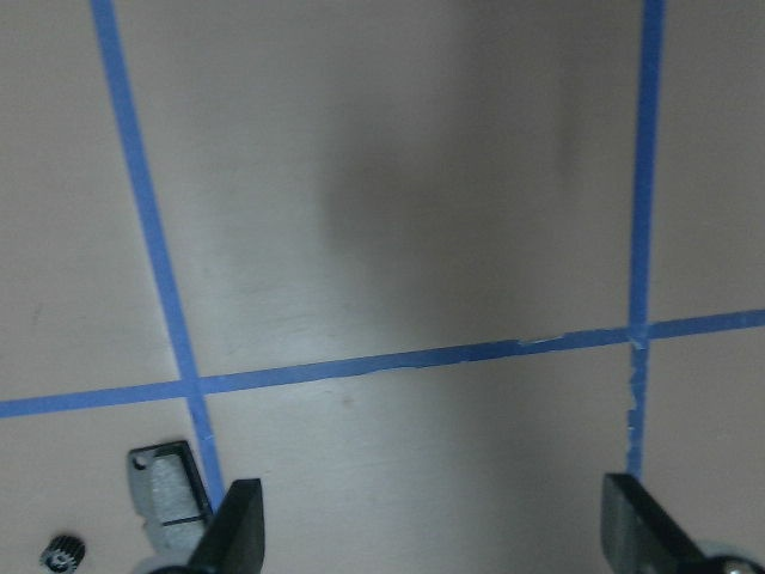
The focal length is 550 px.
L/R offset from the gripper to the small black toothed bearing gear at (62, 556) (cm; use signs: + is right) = -20.3
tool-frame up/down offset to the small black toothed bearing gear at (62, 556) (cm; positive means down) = 11.7
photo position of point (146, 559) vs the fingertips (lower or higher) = lower
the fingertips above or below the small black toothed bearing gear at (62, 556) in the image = above
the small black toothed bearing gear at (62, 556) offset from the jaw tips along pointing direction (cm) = 15.0
